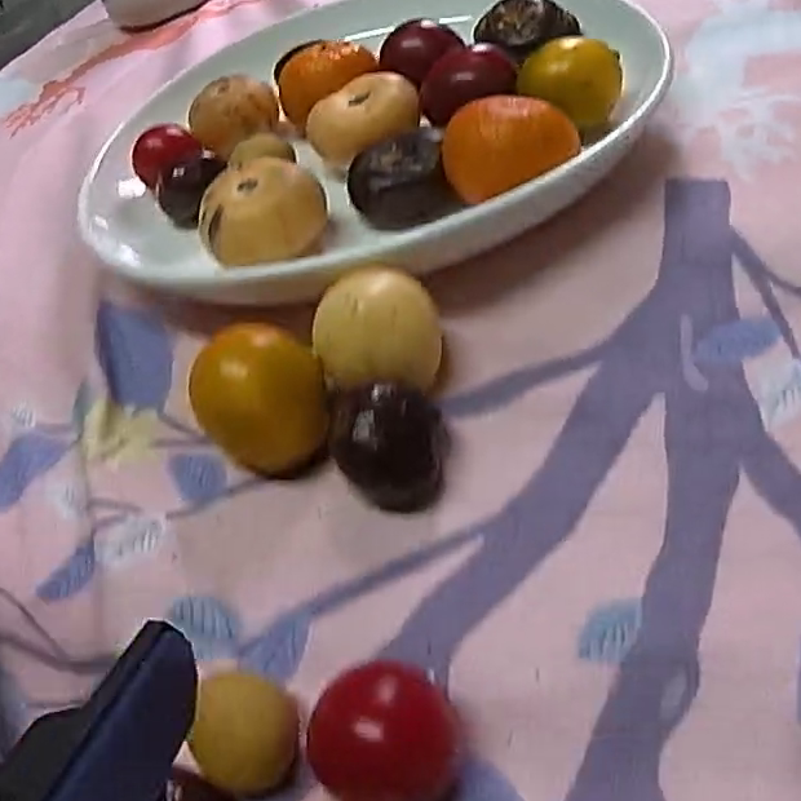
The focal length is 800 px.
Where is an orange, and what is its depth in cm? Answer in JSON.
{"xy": [507, 137], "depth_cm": 24.3}
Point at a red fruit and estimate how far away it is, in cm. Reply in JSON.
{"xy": [384, 726], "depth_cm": 13.8}
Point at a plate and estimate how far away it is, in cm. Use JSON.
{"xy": [133, 213], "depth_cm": 30.8}
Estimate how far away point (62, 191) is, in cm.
37.6
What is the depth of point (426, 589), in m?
0.18
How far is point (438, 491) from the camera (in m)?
0.20
